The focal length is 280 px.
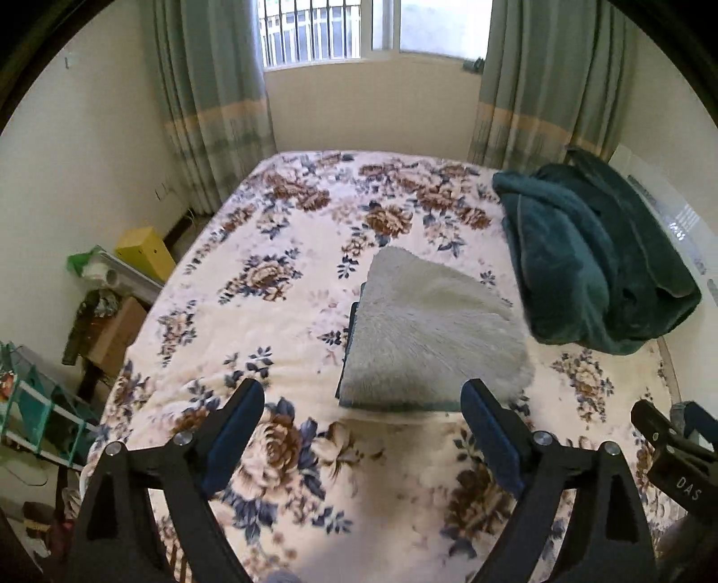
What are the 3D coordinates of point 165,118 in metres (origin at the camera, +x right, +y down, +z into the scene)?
(-1.211, -1.136, 1.044)

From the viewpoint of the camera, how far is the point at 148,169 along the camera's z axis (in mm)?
1110

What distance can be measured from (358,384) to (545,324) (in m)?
0.48

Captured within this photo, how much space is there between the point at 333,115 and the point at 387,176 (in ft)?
2.00

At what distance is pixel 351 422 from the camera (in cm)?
44.6

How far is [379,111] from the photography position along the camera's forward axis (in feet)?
3.85

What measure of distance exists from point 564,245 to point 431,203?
1.596 feet

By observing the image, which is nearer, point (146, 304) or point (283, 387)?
point (283, 387)

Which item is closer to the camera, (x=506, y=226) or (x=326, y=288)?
(x=326, y=288)

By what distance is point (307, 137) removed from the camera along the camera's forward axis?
1.33m

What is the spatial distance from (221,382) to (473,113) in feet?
5.08

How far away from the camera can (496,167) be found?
119.4cm

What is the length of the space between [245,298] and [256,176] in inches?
28.80

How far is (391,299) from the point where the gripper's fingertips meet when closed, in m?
0.35

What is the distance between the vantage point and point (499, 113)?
3.128 feet

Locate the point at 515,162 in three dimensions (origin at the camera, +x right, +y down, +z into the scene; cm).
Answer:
(81.3, -74.7, 113.7)

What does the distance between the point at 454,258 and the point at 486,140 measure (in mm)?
897

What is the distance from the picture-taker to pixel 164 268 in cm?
116.3

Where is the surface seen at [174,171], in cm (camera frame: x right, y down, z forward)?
(-125.2, -87.5, 133.6)

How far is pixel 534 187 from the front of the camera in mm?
765

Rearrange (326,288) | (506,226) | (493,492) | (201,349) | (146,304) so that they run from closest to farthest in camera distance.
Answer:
1. (493,492)
2. (201,349)
3. (326,288)
4. (506,226)
5. (146,304)

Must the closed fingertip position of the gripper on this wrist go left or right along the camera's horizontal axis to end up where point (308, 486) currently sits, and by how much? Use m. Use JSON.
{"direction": "left", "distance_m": 0.088}

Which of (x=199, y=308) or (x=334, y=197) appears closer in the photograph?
(x=199, y=308)

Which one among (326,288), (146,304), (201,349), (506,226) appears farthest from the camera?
(146,304)

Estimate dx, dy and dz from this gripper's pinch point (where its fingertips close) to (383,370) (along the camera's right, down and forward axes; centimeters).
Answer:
(3.2, 6.4, 25.8)

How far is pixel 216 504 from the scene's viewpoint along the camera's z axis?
12.68 inches

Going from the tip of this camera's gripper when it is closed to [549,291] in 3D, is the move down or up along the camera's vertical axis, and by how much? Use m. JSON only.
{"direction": "up", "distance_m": 0.063}
